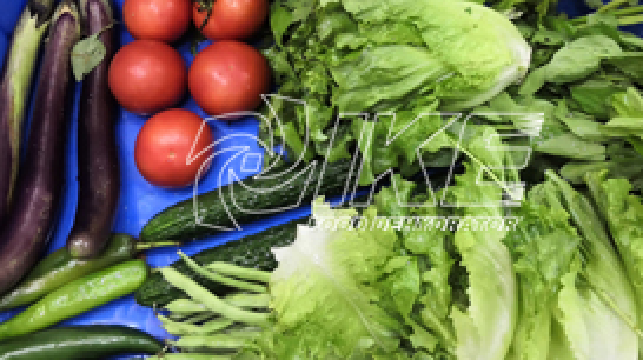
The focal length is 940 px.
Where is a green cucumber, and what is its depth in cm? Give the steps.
Position in the image: (246, 201)
Endpoints: (140, 236), (349, 168)
Span in pixels = √((349 − 140)² + (236 − 168)²) = 220 px
Real span ≈ 17.3 cm
Distance from the camera = focal length × real span / span in pixels = 940 × 17.3 / 220 = 73.9 cm
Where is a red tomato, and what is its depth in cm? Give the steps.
Position in the image: (229, 78)
Endpoints: (191, 85), (269, 69)
Span in pixels = √((269 − 191)² + (85 − 69)²) = 80 px
Real span ≈ 6.3 cm
Distance from the camera = focal length × real span / span in pixels = 940 × 6.3 / 80 = 74.0 cm
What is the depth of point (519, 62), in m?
0.645
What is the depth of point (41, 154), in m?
0.746
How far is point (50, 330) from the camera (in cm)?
71.1
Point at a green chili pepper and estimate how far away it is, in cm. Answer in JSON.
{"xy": [55, 354], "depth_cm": 70.1}
